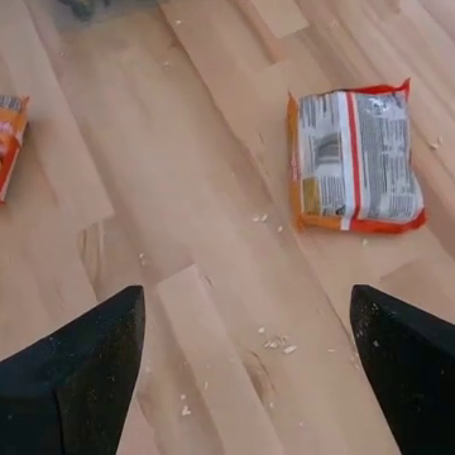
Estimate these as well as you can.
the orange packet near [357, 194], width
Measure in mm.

103

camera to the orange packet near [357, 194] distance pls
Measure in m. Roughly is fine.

0.35

